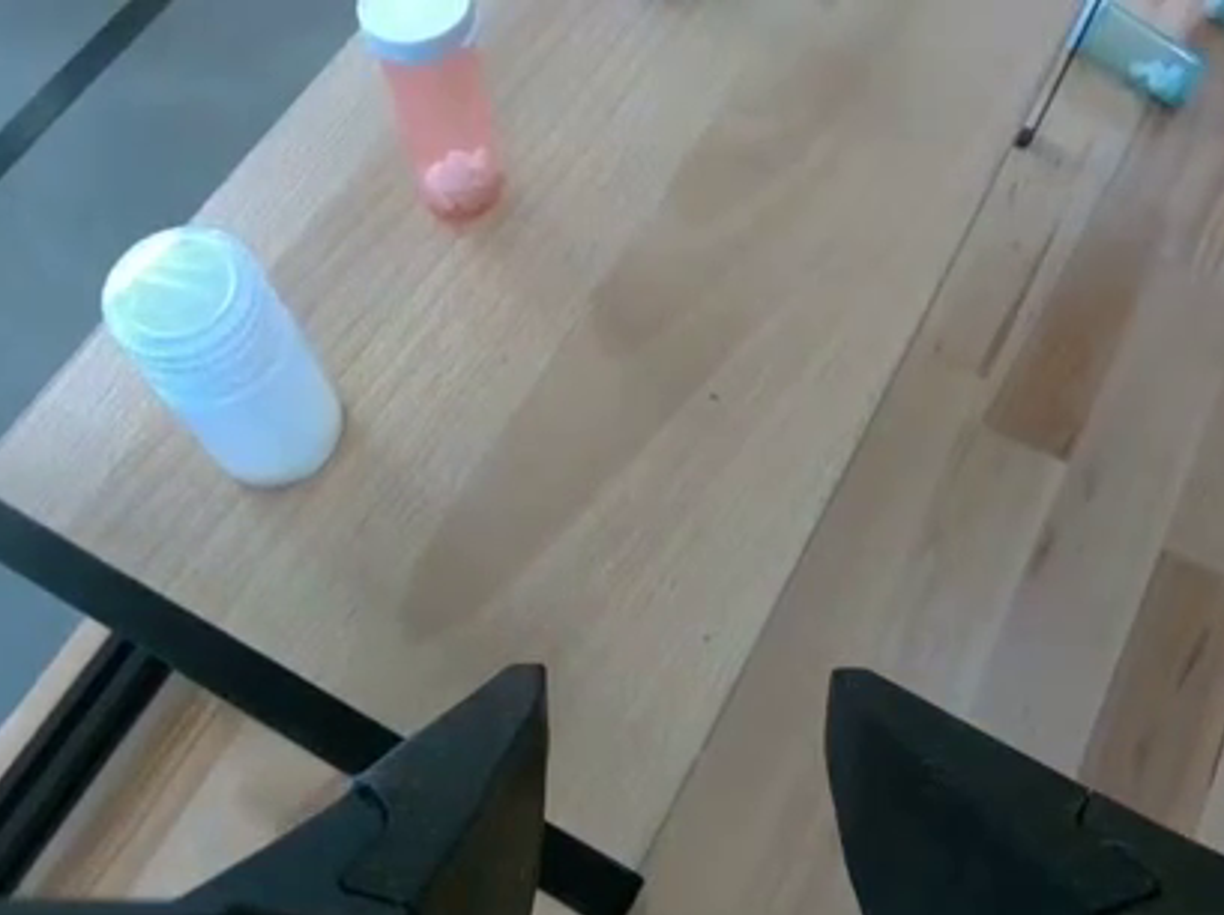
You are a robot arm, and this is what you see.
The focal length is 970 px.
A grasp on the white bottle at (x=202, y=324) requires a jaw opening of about 1.3 inches.
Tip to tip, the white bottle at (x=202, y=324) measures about 2.5 inches.
